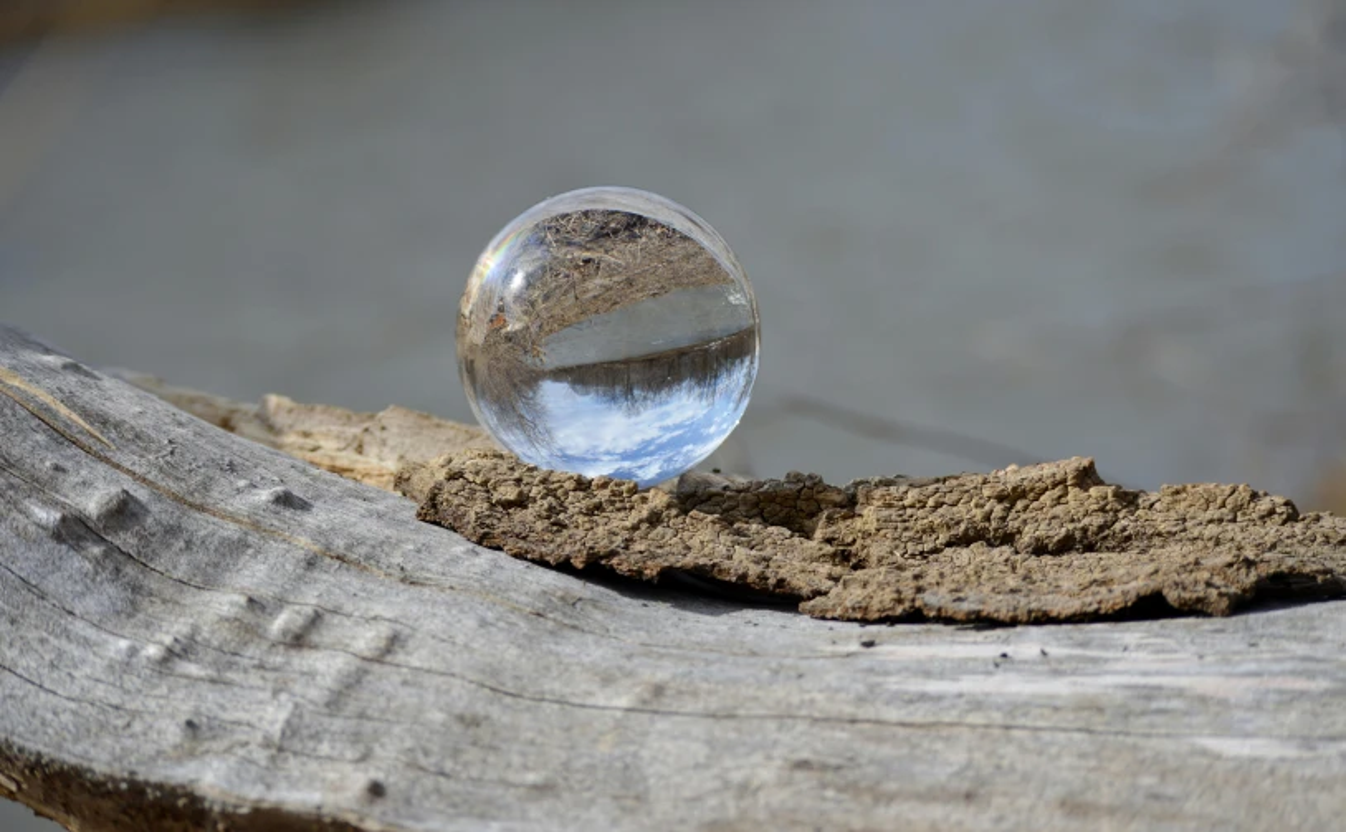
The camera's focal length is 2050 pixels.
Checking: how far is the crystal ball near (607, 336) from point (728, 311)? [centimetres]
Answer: Around 3.4 centimetres.
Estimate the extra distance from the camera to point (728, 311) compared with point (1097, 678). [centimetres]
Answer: Around 11.0 centimetres.
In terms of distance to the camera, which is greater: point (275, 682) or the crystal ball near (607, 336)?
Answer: The crystal ball near (607, 336).
